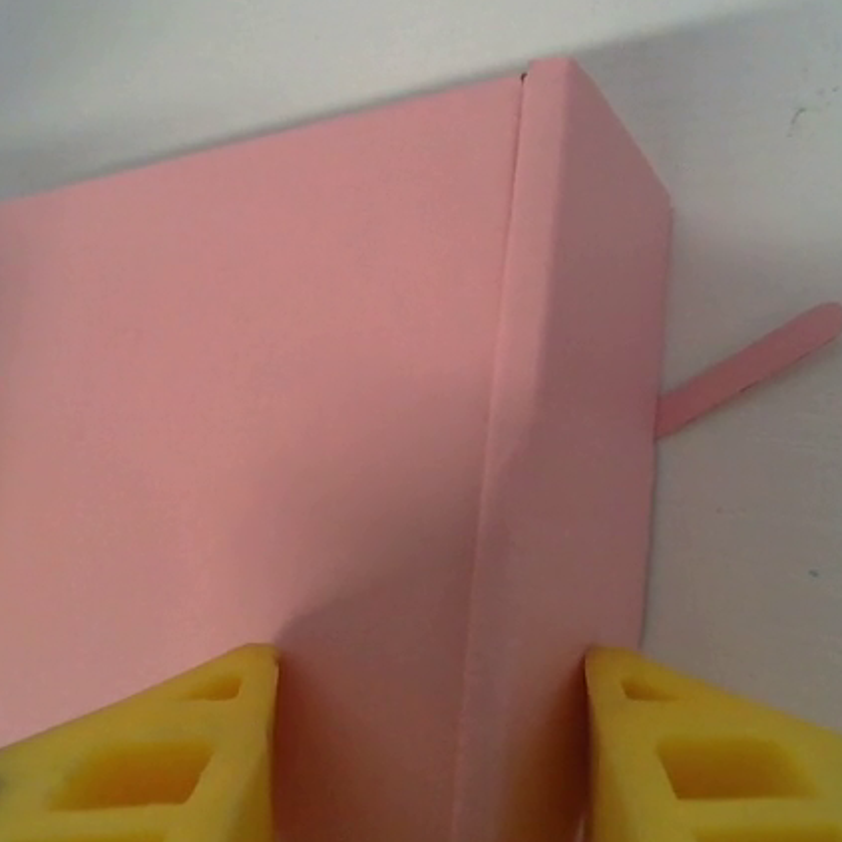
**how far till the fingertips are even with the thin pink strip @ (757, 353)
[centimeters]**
3.0 centimeters

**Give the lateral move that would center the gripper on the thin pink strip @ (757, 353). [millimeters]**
right: 45 millimeters

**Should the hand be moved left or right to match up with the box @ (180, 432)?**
left

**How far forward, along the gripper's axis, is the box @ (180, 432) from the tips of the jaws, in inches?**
0.9 inches

